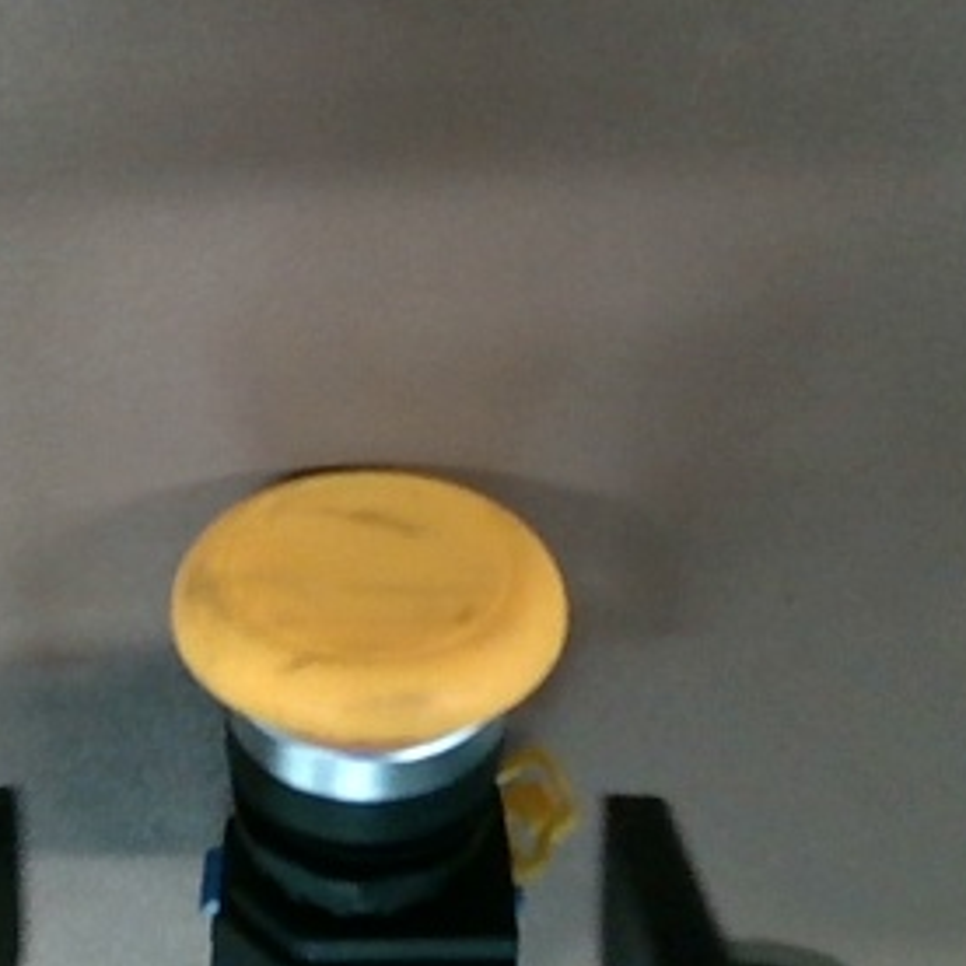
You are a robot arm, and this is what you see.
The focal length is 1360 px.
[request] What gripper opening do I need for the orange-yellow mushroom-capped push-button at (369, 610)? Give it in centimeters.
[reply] 3.6 cm
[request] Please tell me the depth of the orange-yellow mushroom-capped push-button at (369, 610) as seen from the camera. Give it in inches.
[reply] 4.7 in
